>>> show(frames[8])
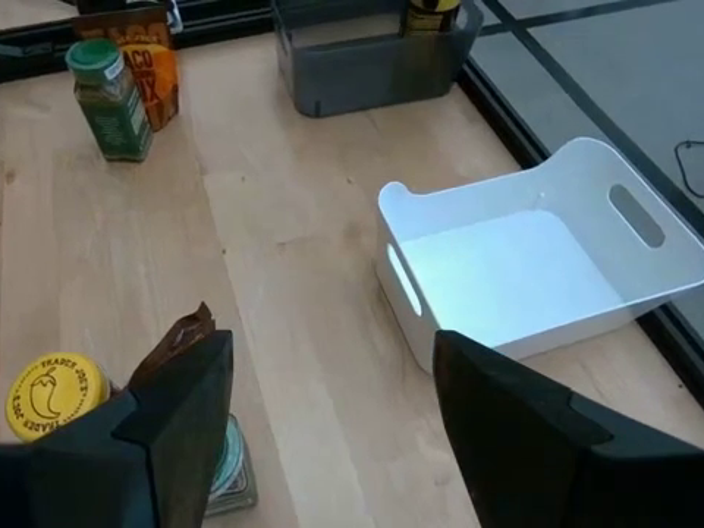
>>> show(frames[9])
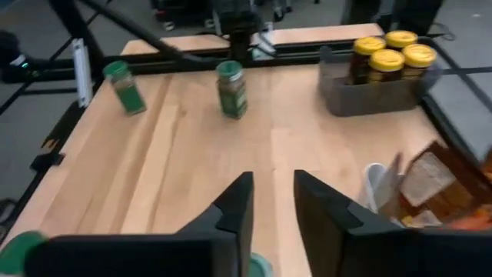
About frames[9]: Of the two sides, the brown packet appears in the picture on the right.
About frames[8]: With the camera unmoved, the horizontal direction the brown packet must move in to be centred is right.
